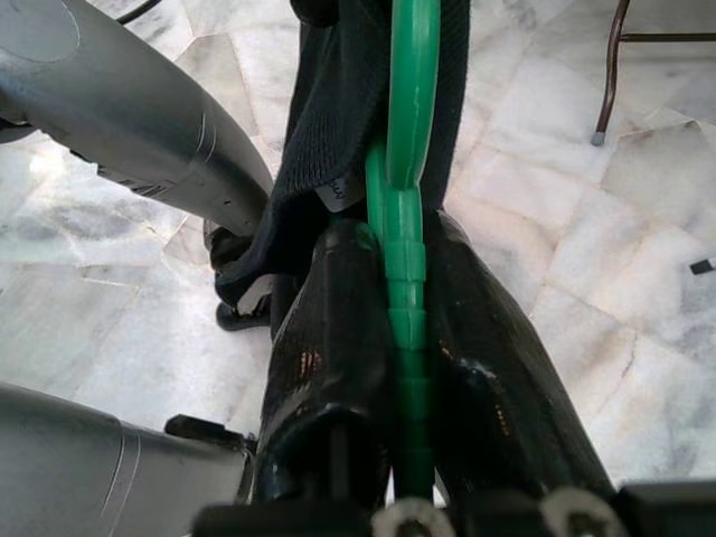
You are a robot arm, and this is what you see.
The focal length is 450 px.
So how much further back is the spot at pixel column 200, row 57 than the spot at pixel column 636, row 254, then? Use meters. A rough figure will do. In this image, the spot at pixel column 200, row 57 is behind the spot at pixel column 636, row 254 by roughly 0.18 meters.
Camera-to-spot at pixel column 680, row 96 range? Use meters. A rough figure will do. Relative to the camera, the spot at pixel column 680, row 96 sits at a depth of 1.08 meters.
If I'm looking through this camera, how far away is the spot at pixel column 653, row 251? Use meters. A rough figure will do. Seen from the camera, the spot at pixel column 653, row 251 lies at a depth of 0.90 meters.
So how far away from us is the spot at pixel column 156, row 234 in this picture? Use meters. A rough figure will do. The depth of the spot at pixel column 156, row 234 is 0.94 meters.
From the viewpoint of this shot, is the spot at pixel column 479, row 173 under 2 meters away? Yes
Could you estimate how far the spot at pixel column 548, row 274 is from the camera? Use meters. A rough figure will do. The distance between the lens and the spot at pixel column 548, row 274 is 0.89 meters.
